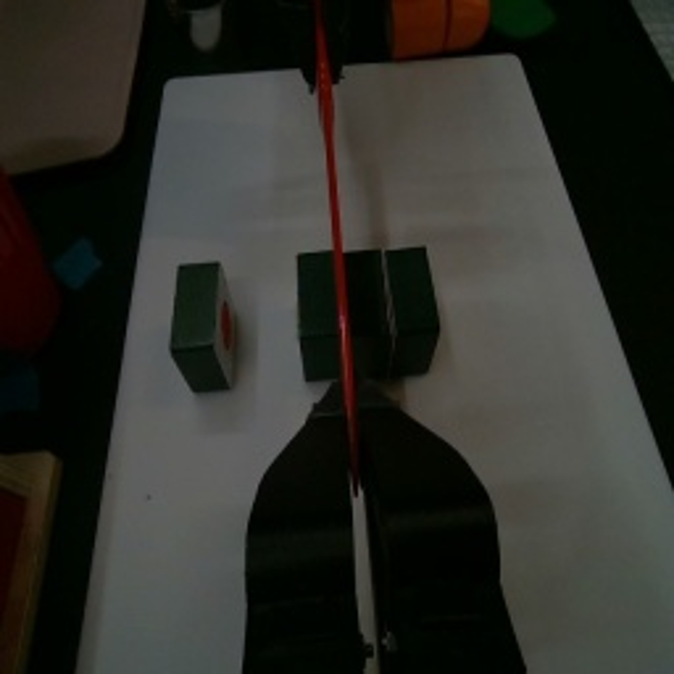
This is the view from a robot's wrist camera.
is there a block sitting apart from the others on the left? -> yes, one block sits by itself on the left.
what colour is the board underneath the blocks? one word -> white
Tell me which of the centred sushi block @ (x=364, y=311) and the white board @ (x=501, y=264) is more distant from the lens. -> the white board
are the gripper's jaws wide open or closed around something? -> closed around something
